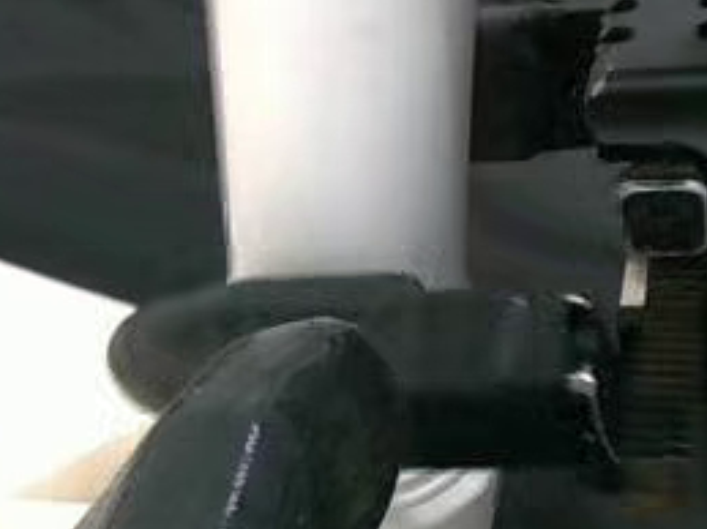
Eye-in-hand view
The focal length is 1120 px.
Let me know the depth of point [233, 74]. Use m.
0.160m
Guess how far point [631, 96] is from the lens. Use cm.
13.9cm
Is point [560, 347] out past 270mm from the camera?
nope
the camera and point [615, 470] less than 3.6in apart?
nope
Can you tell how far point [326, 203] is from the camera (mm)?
160mm
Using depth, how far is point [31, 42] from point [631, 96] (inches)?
12.1in
